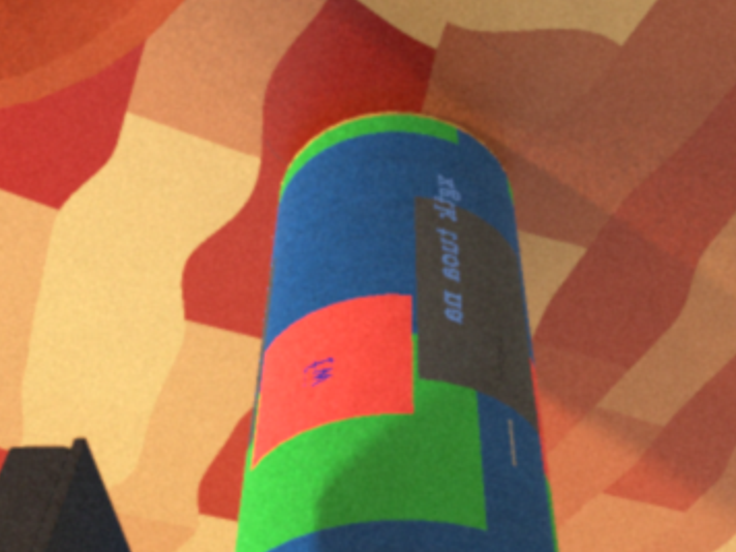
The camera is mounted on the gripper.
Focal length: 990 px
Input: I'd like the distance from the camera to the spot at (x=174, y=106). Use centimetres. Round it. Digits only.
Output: 21
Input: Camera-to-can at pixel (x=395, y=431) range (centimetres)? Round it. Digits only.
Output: 15
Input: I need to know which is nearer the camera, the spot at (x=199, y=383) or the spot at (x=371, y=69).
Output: spot at (x=371, y=69)
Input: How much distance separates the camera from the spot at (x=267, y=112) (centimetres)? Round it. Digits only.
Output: 21
